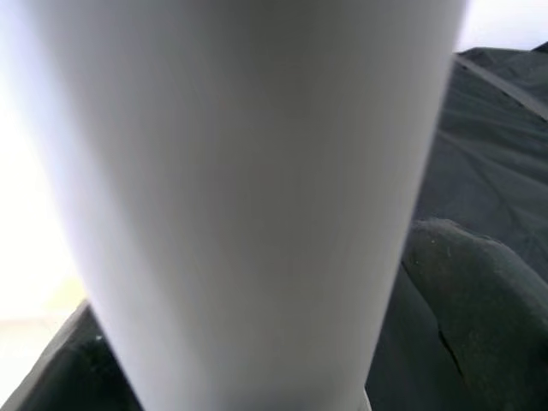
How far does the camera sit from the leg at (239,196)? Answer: 5.0 centimetres.
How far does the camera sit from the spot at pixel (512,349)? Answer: 5.9 centimetres.
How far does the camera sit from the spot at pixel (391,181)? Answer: 6.3 centimetres.
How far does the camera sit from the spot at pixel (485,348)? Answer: 6.3 centimetres.
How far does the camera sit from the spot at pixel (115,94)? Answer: 4.4 centimetres.
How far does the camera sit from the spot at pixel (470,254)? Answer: 6.9 centimetres.
